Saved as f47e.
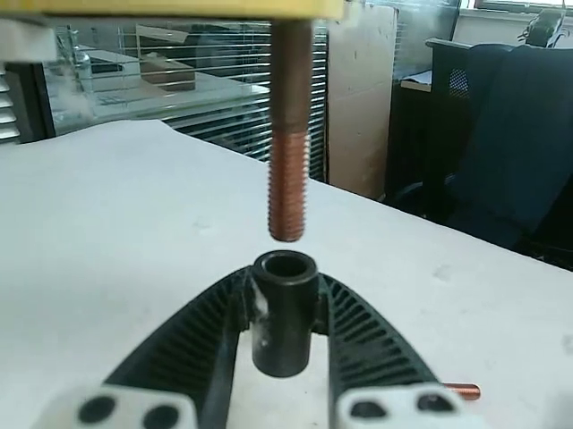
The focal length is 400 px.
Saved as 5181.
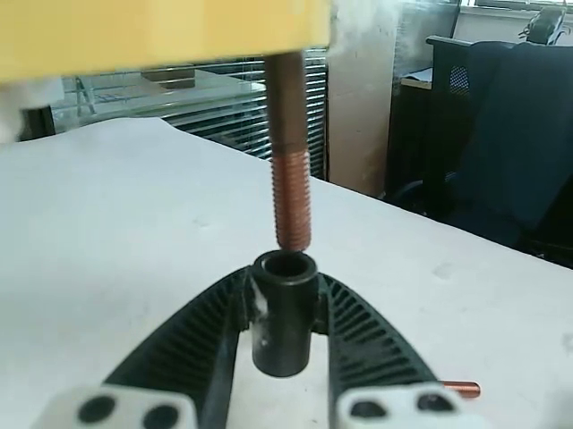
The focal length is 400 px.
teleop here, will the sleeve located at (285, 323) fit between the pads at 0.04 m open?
Yes.
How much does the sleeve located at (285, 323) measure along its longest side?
About 0.041 m.
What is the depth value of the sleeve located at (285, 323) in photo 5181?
About 0.121 m.
